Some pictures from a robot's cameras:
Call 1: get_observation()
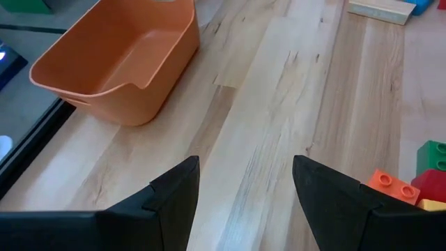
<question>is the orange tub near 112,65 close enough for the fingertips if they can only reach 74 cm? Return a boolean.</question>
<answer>true</answer>
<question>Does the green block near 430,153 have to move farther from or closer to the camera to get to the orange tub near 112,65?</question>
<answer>farther</answer>
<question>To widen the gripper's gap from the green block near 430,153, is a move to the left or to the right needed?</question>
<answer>left</answer>
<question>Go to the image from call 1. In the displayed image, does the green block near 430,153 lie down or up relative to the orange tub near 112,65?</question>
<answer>down</answer>
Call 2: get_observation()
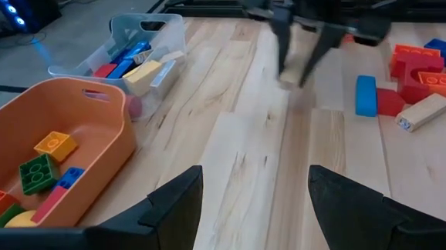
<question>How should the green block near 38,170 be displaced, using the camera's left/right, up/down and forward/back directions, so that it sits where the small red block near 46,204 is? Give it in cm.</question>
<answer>right 3.4 cm, then down 3.0 cm, then back 3.4 cm</answer>
